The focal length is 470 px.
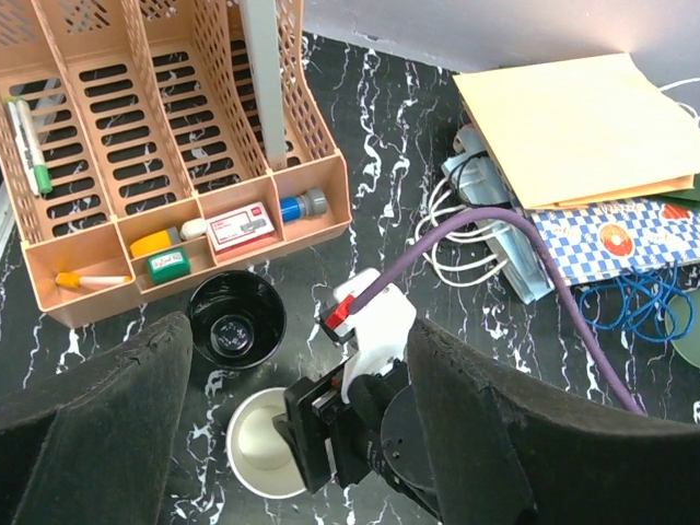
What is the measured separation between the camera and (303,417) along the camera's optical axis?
309 mm

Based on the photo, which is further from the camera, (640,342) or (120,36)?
(640,342)

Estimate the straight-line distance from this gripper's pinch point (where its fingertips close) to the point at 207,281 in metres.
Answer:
0.280

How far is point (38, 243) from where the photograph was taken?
39.8cm

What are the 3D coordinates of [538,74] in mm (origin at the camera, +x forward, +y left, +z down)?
(641, -244, -245)

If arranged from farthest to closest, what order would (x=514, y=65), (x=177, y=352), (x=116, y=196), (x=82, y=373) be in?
1. (x=514, y=65)
2. (x=116, y=196)
3. (x=177, y=352)
4. (x=82, y=373)

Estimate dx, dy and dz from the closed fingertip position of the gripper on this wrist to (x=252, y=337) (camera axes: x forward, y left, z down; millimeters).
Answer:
(348, 88, 61)

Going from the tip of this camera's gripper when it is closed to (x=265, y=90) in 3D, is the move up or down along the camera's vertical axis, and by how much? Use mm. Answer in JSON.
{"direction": "up", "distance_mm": 159}

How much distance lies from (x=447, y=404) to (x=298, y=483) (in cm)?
34.9

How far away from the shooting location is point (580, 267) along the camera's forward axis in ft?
1.833

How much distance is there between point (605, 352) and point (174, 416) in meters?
0.631

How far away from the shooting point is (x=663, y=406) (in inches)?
24.73

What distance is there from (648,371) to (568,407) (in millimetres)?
666

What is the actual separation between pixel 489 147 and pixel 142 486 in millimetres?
550

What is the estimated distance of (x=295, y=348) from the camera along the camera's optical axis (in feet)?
1.721

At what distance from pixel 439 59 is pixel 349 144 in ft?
0.698

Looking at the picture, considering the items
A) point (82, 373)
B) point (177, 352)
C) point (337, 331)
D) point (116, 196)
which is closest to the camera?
point (82, 373)

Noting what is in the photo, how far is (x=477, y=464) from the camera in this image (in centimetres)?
9.2

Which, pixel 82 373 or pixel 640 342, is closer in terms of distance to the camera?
pixel 82 373

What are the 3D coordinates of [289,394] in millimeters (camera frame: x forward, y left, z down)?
(311, 41, 88)

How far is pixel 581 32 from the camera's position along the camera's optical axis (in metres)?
0.661

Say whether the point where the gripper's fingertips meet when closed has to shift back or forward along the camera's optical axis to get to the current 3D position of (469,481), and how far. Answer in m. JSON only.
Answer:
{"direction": "back", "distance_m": 0.052}

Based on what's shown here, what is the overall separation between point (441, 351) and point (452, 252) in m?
0.513

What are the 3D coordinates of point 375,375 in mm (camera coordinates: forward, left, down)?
(298, -15, 71)

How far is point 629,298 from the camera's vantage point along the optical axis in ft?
1.980

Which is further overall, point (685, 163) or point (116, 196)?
point (685, 163)

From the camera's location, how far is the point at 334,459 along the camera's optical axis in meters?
0.339
